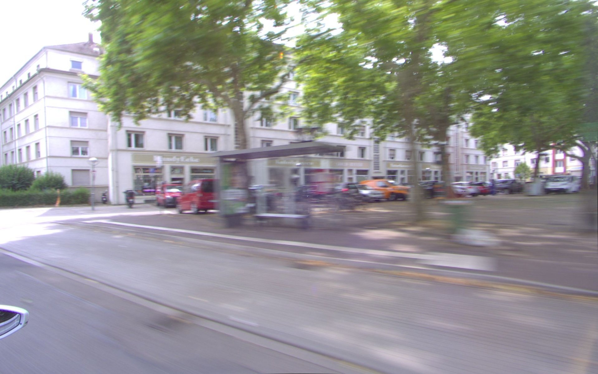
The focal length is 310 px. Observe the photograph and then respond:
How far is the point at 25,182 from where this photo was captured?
28476 mm

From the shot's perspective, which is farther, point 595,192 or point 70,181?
point 70,181

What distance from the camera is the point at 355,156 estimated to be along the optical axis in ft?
142

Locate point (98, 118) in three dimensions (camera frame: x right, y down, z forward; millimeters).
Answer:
(-22534, -8013, 34275)

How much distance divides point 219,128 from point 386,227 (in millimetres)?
26701

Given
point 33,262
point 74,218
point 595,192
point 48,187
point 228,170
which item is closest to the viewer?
point 33,262

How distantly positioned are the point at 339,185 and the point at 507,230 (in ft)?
16.0

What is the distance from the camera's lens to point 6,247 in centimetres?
828

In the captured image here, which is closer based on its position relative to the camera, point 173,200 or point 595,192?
point 595,192

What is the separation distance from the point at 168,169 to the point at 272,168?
11.4 meters

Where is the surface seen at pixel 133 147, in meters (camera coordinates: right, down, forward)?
(-15.40, -4.01, 28.43)

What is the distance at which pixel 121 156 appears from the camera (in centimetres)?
2769

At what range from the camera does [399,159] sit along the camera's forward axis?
4853 cm

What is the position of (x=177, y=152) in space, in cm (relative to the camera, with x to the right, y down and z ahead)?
(-1205, -382, 3028)

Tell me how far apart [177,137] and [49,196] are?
11.5 m

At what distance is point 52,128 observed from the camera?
32.0 meters

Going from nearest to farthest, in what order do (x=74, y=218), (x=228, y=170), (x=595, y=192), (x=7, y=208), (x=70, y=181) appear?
1. (x=595, y=192)
2. (x=228, y=170)
3. (x=74, y=218)
4. (x=7, y=208)
5. (x=70, y=181)

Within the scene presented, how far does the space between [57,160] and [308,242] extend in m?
35.3

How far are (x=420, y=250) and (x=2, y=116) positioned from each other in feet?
205

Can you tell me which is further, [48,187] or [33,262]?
[48,187]

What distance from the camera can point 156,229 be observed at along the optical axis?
10.5 meters

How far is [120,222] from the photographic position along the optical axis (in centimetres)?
1221

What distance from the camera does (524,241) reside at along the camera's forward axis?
7.14 metres
